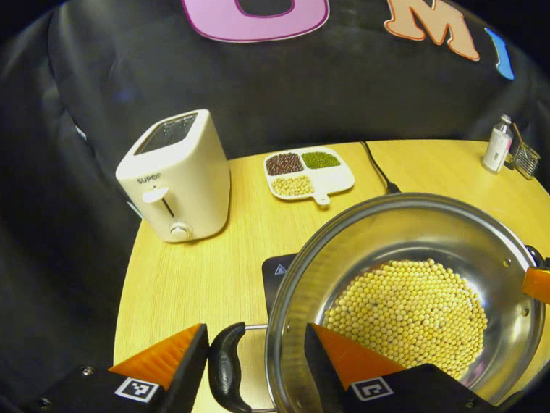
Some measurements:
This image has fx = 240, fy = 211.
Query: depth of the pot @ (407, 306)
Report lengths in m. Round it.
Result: About 0.18 m
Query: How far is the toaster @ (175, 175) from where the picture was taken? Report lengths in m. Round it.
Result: About 0.25 m
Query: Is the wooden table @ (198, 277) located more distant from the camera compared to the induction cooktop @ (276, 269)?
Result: Yep
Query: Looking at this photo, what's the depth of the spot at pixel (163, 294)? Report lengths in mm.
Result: About 267 mm
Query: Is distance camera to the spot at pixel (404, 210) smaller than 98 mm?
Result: Nope
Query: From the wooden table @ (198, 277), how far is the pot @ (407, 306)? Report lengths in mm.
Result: About 257 mm
